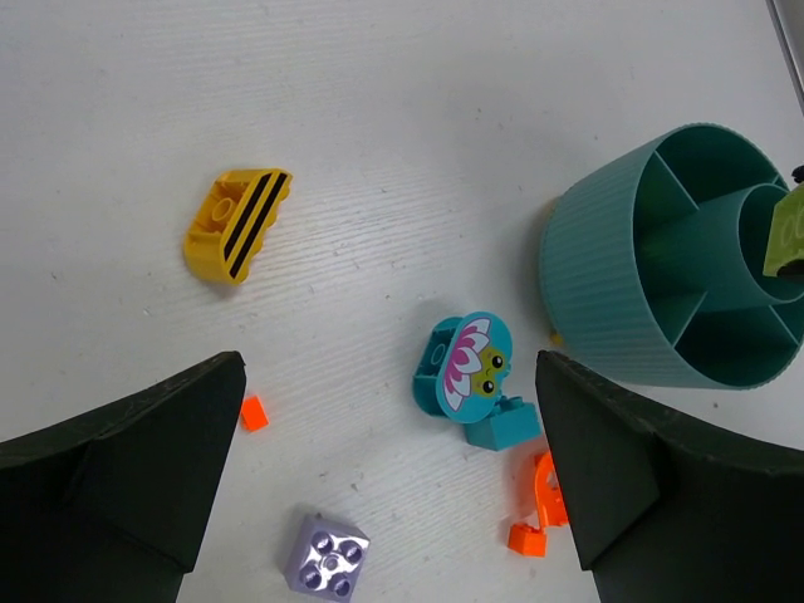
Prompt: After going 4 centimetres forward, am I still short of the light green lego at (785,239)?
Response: Yes

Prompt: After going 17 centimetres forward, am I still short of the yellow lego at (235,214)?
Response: No

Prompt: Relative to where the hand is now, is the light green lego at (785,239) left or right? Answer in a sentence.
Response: The lateral correction needed for the light green lego at (785,239) is to the right.

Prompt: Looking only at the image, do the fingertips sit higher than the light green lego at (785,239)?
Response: No.

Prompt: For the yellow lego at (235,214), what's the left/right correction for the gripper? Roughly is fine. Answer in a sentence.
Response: To be in line with the yellow lego at (235,214), the fingertips should slide 7 centimetres left.

